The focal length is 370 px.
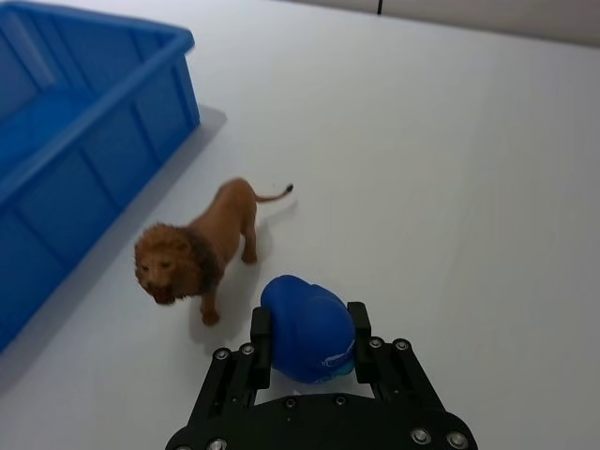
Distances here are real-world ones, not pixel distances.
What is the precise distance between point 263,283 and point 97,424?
0.343 feet

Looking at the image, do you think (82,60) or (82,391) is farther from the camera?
(82,60)

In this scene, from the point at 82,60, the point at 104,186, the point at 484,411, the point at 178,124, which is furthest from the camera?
the point at 82,60

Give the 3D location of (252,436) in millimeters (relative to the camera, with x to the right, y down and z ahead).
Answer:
(-12, 57, 99)

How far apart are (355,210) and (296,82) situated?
167mm

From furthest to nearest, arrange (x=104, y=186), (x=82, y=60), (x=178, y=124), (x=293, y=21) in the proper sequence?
(x=293, y=21) > (x=82, y=60) > (x=178, y=124) > (x=104, y=186)

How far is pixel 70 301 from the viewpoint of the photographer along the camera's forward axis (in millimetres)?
209

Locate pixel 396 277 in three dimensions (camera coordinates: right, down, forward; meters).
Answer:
(0.057, 0.031, 0.217)

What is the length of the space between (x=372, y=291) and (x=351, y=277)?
0.58 inches

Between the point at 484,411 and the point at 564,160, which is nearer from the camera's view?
the point at 484,411

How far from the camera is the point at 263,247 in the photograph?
0.231 meters

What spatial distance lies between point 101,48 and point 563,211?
0.363 meters

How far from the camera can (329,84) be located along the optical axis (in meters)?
0.349

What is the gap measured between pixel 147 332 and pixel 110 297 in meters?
0.034

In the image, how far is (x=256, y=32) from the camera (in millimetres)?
412

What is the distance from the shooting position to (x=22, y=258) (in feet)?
0.611

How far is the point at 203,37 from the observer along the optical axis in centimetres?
40.8

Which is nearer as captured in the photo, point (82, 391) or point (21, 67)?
point (82, 391)

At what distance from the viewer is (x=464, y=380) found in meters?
0.180

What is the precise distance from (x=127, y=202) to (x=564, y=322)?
27.5 cm

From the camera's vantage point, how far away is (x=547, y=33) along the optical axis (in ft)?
1.272

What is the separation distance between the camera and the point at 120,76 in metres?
0.306

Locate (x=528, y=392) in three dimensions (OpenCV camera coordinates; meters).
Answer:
(0.111, 0.081, 0.177)
